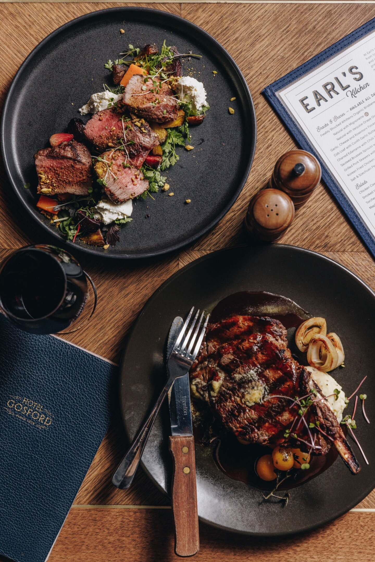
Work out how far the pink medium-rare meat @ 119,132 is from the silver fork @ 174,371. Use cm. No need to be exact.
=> 23
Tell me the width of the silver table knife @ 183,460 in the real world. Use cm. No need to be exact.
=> 2
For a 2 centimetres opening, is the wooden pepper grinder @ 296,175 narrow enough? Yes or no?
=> No.
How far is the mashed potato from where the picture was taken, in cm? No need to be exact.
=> 47
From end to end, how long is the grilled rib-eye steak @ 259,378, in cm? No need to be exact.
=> 19
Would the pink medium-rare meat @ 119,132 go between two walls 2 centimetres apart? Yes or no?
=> No.
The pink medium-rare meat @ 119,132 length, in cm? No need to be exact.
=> 7
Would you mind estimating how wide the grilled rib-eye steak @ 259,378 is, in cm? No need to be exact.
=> 9
